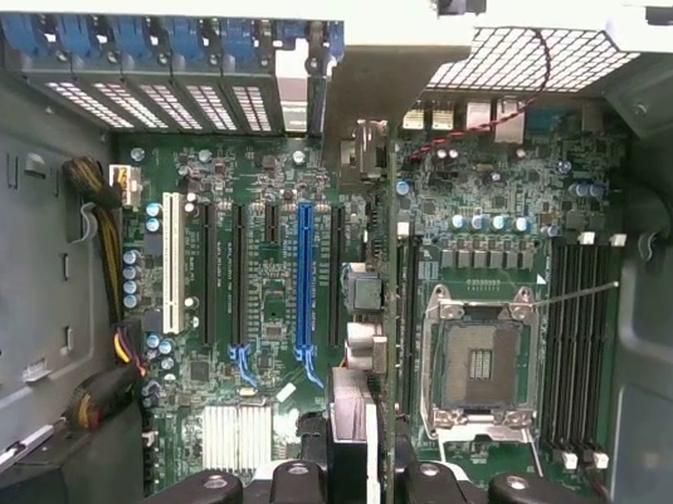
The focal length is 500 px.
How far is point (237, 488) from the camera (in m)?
0.102
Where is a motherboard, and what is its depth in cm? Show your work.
Position in the image: (252, 257)
Endpoints: (124, 302), (615, 304)
Size in pixels = √((615 - 124)² + (304 - 302)²) = 491 px
True size ≈ 31.6 cm
Distance = focal length × true size / size in pixels = 500 × 31.6 / 491 = 32.2 cm
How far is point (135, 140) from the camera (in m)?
0.306
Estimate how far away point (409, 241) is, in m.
0.311
